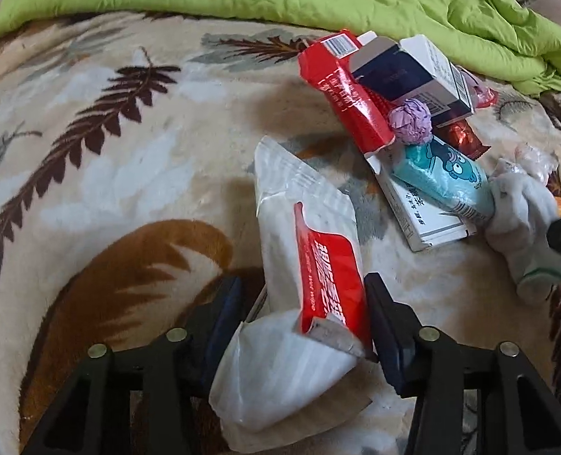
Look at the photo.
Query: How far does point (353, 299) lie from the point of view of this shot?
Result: 10.0 cm
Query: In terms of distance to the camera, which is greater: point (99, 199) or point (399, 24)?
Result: point (399, 24)
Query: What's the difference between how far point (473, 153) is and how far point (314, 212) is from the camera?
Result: 6.9 cm
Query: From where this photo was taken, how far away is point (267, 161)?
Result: 11.8 cm
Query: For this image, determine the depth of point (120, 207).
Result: 13.7 cm
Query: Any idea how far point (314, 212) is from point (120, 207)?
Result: 10.4 cm
